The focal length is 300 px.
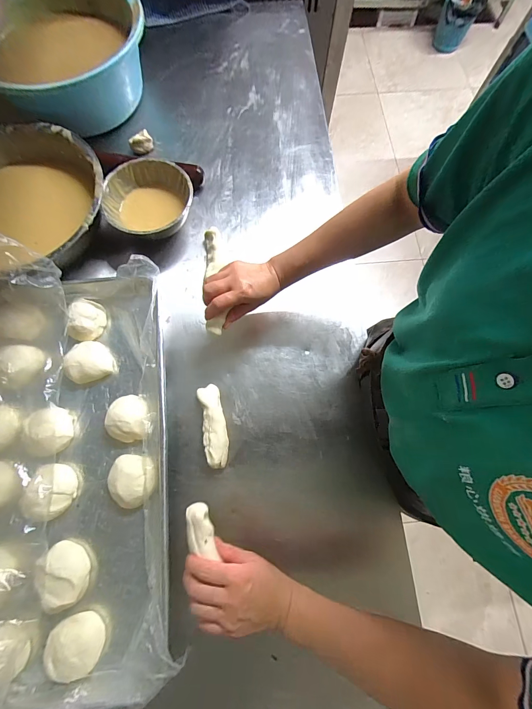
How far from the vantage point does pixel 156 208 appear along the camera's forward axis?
2.019ft

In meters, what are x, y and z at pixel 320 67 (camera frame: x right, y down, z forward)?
(0.186, -0.982, 1.036)

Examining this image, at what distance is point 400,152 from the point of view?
1824mm

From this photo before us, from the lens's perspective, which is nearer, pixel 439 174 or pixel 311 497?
pixel 439 174

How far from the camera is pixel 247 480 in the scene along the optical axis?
0.49m

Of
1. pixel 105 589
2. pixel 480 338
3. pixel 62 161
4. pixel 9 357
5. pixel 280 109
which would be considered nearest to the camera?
pixel 480 338

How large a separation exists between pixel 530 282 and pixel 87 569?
61.5 centimetres

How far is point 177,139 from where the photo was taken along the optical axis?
695 millimetres

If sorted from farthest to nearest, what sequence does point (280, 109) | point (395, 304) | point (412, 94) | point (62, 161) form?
point (412, 94) → point (395, 304) → point (280, 109) → point (62, 161)

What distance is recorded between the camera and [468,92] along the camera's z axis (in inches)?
75.29

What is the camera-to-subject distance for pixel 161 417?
47.6 centimetres

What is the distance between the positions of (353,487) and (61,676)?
48.5cm

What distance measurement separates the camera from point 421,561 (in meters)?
1.27

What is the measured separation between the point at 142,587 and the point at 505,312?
557mm

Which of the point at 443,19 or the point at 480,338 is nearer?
the point at 480,338

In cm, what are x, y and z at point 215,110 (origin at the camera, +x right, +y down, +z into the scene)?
(-12.1, -58.2, 72.1)

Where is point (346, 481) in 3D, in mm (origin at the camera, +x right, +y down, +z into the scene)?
(138, 218, 521)

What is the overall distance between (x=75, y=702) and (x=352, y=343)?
0.64 metres

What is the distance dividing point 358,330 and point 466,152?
1548mm

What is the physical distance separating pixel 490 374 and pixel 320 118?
0.77 meters

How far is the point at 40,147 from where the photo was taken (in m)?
0.60

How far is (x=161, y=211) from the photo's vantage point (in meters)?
0.62
